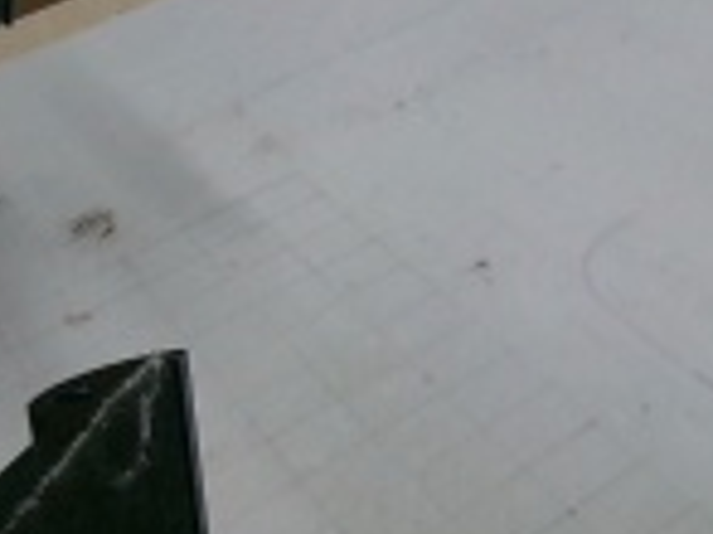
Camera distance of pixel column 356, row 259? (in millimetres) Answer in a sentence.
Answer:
Pixel column 356, row 259 has a depth from the camera of 361 mm.
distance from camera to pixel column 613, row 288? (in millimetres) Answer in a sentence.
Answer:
Looking through the camera, pixel column 613, row 288 is about 318 mm away.
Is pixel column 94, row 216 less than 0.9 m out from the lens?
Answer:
yes
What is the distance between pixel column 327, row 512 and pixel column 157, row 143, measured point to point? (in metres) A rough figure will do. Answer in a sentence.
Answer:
Taking depth into account, pixel column 327, row 512 and pixel column 157, row 143 are 0.23 m apart.
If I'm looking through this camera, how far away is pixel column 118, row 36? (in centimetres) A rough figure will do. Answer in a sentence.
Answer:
Pixel column 118, row 36 lies at roughly 55 cm from the camera.
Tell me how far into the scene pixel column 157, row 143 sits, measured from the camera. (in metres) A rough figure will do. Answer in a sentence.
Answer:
Pixel column 157, row 143 appears at a camera distance of 0.46 m.
